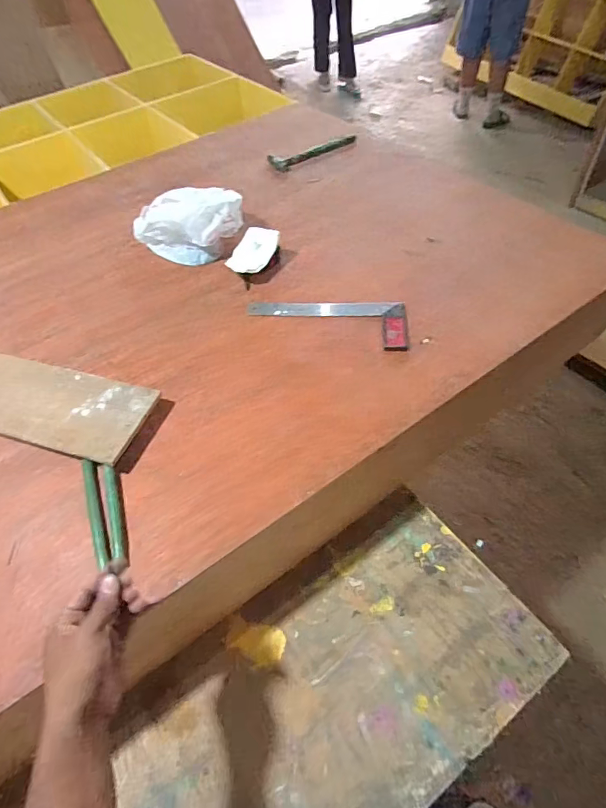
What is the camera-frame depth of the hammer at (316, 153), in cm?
128.2
